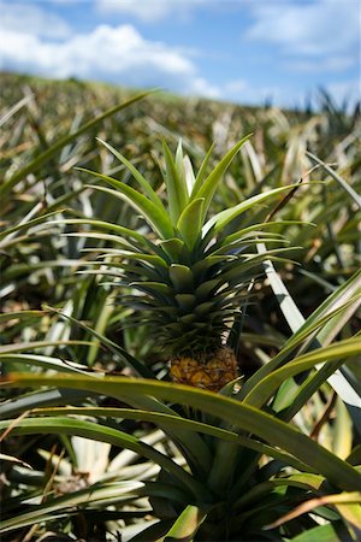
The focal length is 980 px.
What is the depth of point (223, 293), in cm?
110.5
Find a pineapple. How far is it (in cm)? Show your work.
Location: (187, 265)
Edges: (165, 145), (206, 388)
Apparent span = sqrt((206 - 165)^2 + (388 - 145)^2) = 246 px
Actual span ≈ 28.0 cm
Depth = focal length * actual span / apparent span = 980 * 28.0 / 246 = 111.5 cm
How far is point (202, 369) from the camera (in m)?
1.117
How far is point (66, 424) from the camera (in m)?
1.051
